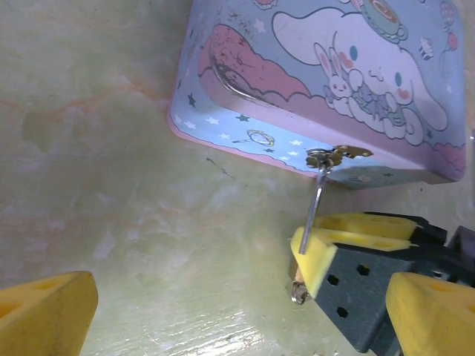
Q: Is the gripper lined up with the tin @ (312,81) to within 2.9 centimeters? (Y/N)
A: N.
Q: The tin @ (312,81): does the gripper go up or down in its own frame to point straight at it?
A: Up.
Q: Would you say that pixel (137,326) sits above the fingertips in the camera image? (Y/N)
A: N.
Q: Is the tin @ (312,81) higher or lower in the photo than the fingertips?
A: Higher.
